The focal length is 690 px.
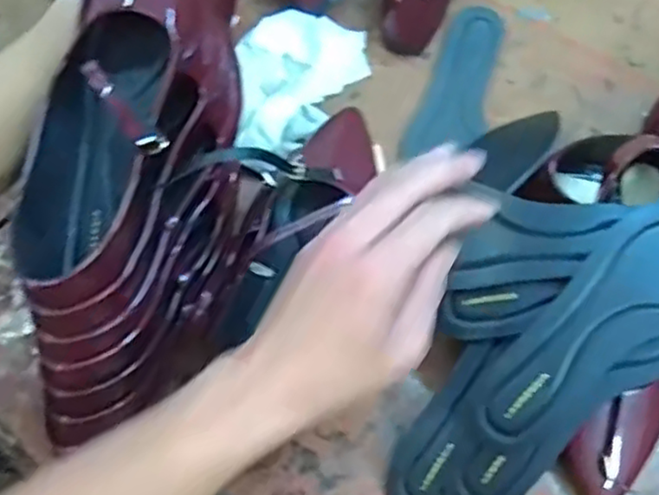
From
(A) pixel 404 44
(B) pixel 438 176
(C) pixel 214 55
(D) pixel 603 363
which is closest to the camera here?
(B) pixel 438 176

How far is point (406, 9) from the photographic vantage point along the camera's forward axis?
648 mm

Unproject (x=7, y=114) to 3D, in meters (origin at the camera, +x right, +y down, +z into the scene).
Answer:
(-0.215, -0.089, 0.483)

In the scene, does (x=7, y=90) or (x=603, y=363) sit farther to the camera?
(x=7, y=90)

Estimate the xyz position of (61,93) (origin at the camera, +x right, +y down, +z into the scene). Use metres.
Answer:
(-0.168, -0.098, 0.452)

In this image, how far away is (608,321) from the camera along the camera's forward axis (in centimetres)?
43.4

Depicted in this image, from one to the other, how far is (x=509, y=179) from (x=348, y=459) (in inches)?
9.86

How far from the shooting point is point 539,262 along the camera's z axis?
464 millimetres

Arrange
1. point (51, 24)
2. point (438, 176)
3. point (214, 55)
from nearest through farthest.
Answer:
1. point (438, 176)
2. point (214, 55)
3. point (51, 24)

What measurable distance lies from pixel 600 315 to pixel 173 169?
0.955 feet

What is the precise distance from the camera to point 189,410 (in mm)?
336

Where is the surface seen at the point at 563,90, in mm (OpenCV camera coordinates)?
(228, -153, 648)

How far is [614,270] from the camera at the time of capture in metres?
0.441

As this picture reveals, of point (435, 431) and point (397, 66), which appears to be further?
point (397, 66)

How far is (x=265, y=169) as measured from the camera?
58.3cm

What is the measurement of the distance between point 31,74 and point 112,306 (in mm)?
197

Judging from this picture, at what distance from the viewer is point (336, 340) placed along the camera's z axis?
0.329m

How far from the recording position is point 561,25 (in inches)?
27.88

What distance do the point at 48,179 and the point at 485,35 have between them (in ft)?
1.421

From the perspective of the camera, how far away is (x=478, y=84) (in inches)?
25.62

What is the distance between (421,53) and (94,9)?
0.342m

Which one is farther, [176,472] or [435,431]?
[435,431]

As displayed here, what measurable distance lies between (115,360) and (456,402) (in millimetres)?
229
